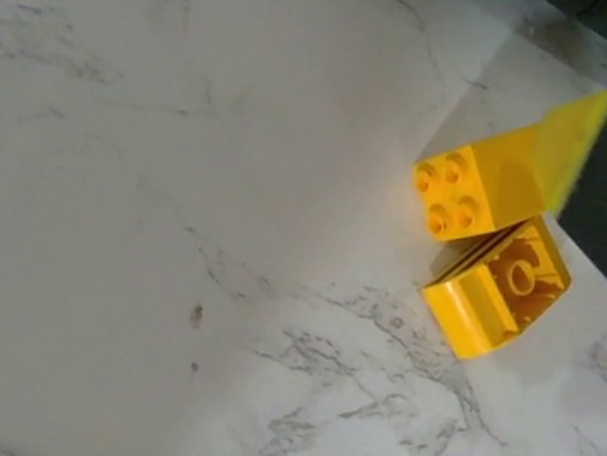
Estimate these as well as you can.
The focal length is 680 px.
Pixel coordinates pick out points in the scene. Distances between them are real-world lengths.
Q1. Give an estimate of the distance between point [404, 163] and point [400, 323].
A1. 6.1 centimetres

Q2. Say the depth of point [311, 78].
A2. 24.7 centimetres

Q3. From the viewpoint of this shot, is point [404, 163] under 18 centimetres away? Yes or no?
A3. No

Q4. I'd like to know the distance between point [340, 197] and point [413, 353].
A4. 6.4 centimetres

